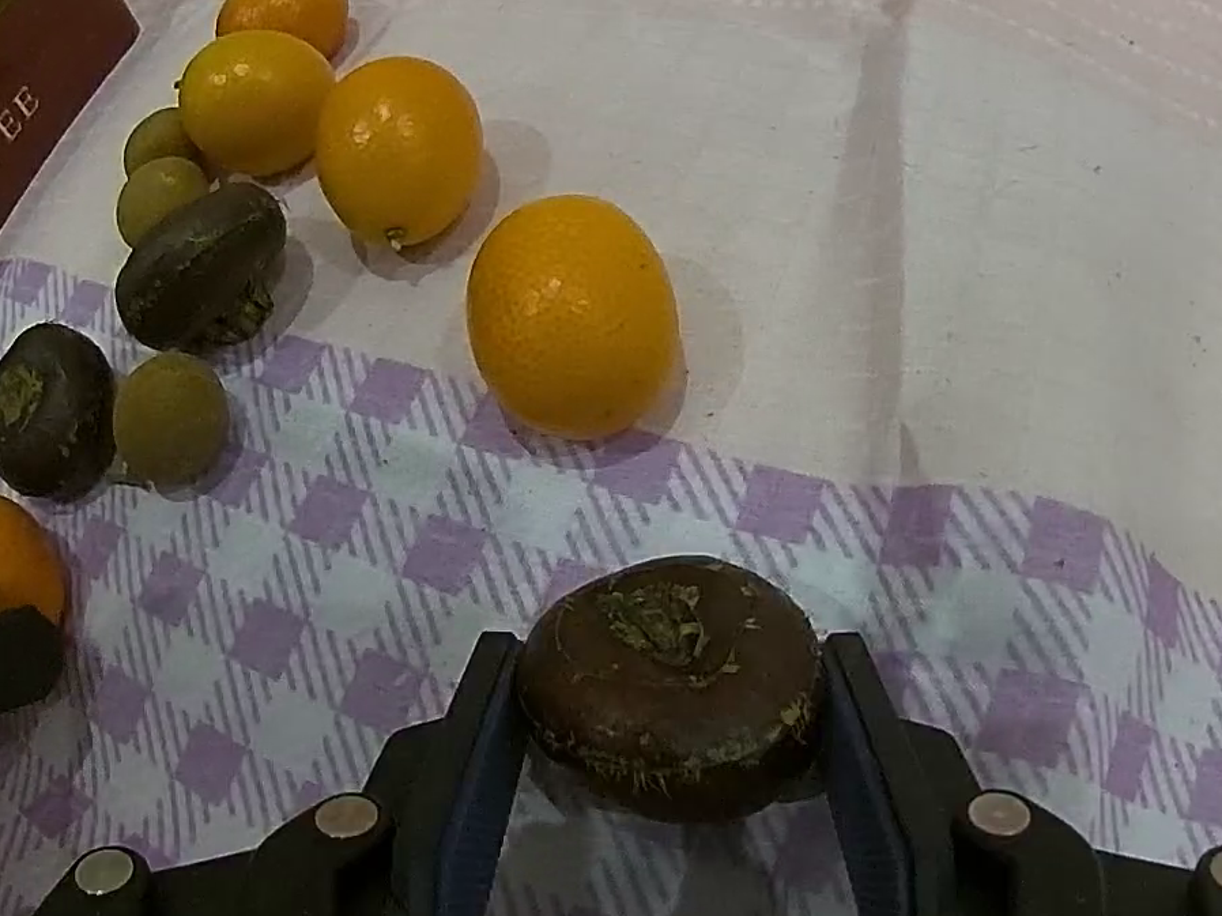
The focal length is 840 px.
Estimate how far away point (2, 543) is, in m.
0.122
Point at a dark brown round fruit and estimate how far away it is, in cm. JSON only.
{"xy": [48, 394], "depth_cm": 13.9}
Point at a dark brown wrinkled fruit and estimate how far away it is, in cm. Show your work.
Pixel: (668, 675)
Edges: (516, 689), (818, 689)
Apparent size = 818 - 516 = 302 px
Physical size ≈ 3.8 cm
Depth = focal length * physical size / apparent size = 840 * 3.8 / 302 = 10.6 cm
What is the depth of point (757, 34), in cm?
19.0
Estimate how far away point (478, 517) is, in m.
0.142
